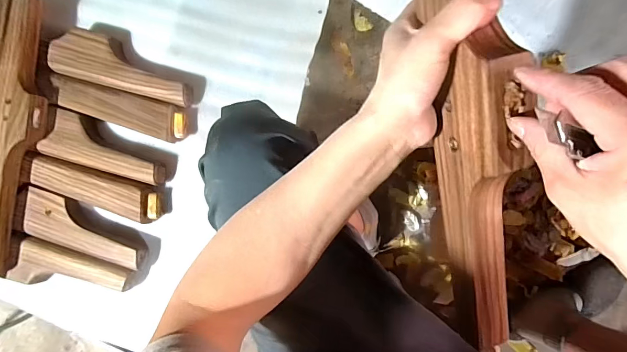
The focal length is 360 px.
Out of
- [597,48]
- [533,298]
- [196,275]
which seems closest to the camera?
[196,275]

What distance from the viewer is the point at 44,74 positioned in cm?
69.9

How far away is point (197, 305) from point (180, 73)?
519mm

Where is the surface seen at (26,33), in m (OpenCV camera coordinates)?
(-0.544, -0.271, 0.689)

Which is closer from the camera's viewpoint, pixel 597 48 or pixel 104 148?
pixel 597 48

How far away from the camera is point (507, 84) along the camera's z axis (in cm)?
24.5

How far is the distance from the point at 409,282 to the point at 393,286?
1.300 ft

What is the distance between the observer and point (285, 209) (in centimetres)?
30.2

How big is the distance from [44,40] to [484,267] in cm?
84.6

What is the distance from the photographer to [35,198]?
703 millimetres

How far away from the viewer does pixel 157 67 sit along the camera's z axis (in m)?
0.692

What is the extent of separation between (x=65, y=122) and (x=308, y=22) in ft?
1.638

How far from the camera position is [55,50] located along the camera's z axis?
2.310 feet

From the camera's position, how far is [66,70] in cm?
70.0

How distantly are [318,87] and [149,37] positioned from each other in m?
0.360

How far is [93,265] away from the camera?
683 millimetres

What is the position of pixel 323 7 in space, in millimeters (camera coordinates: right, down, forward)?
(17, -298, 640)

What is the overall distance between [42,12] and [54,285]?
1.991 feet

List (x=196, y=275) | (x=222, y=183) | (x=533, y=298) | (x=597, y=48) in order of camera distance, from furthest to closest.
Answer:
(x=533, y=298), (x=597, y=48), (x=222, y=183), (x=196, y=275)

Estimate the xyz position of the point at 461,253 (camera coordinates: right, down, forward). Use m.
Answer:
(0.133, 0.070, 0.327)

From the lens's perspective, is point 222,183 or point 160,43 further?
point 160,43

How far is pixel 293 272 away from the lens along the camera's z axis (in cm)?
31.9
